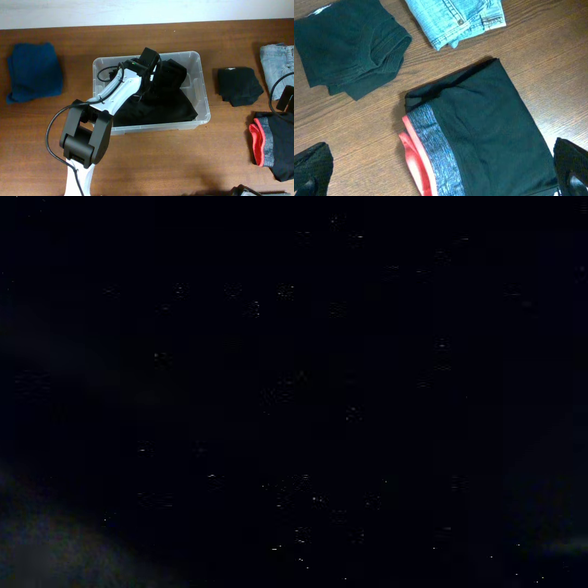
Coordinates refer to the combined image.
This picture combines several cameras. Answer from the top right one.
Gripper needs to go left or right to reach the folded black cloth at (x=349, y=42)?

Left

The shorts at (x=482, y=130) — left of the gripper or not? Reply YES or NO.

NO

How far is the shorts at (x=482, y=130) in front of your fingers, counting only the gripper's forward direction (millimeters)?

196 millimeters

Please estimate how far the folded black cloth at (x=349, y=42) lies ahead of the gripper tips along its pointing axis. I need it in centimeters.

25.4 centimeters

